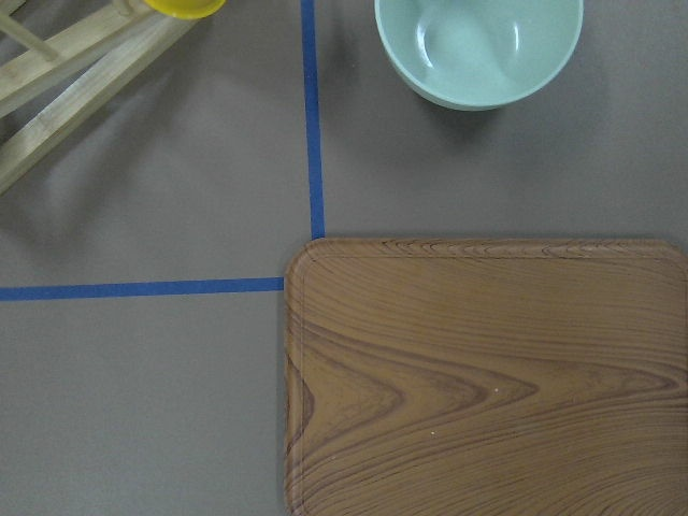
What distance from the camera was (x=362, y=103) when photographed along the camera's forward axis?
37.7 cm

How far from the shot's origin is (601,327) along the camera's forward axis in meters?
0.358

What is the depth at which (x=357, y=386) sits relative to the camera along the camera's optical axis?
356 millimetres

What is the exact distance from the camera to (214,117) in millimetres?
376

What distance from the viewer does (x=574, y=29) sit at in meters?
0.322

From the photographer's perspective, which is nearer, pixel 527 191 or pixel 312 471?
pixel 312 471

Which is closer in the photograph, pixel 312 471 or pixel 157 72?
pixel 312 471

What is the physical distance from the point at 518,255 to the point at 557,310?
0.048 meters

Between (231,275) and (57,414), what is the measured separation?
6.38 inches

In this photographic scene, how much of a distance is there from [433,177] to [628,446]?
237 millimetres

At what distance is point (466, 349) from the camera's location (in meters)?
0.357

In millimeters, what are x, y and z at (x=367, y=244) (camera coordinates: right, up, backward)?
(16, 12, -362)

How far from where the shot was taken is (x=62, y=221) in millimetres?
371

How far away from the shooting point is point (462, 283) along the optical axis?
35.9 cm

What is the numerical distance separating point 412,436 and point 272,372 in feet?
0.361

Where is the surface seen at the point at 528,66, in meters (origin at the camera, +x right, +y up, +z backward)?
(0.129, 0.136, -0.349)

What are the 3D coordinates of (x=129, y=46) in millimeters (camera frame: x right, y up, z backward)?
(-154, 153, -357)

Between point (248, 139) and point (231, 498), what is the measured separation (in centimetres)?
26.4

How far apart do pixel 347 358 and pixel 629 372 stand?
7.92 inches

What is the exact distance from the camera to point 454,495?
1.151ft
